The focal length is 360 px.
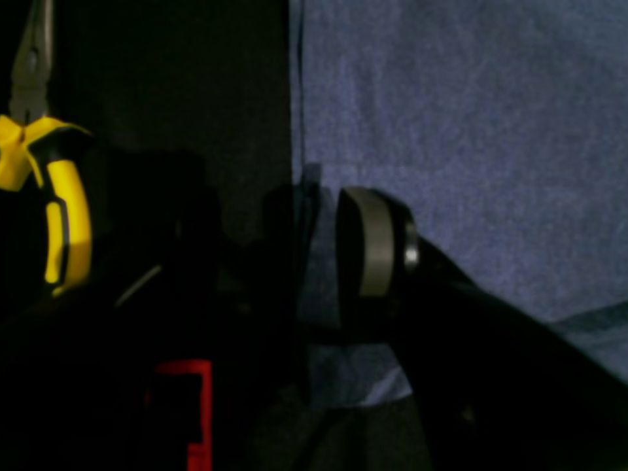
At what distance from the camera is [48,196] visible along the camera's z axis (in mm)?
137

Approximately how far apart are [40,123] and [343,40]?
0.436 ft

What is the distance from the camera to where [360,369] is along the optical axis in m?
0.143

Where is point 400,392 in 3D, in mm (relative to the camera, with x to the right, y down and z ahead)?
(34, 62, 142)

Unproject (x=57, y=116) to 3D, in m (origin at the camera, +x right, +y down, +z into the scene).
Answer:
(-0.110, -0.051, 0.143)

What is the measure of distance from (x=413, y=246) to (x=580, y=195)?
10.9cm

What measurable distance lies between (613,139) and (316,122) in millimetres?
122

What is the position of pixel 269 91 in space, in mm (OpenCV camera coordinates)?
(-20, -64, 158)

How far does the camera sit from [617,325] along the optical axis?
0.485ft

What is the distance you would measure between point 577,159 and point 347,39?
109 mm

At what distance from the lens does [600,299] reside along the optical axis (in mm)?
149

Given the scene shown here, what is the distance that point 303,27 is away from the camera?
0.160 meters

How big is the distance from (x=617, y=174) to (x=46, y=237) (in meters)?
0.240

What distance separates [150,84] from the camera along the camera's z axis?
158 mm

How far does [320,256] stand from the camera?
14.9 cm

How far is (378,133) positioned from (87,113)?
13.1 centimetres

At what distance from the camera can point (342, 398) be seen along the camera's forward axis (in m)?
0.142

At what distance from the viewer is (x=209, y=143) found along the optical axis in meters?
0.155
